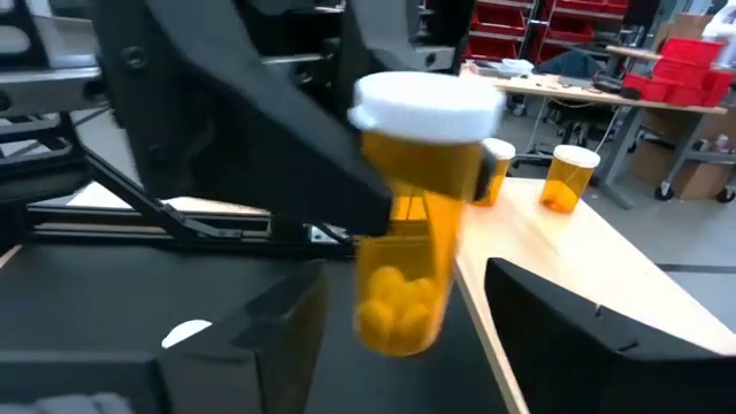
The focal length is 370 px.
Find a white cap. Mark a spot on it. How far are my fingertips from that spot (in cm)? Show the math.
Where the fingertips would meet: at (405, 271), depth ≈ 10.9 cm
White cap: at (420, 107), depth ≈ 6.6 cm
Ahead = object depth - fingertip depth = 6.6 - 10.9 = -4.3 cm
Right of the fingertips ≈ -0.2 cm
Down from the fingertips ≈ -3.6 cm
Distance = sqrt(ahead^2 + right^2 + down^2) = sqrt((-4.3)^2 + (-0.2)^2 + (-3.6)^2) = 5.6 cm
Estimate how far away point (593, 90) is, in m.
2.434
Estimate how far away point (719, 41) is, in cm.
232.0
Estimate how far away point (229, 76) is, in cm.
8.3
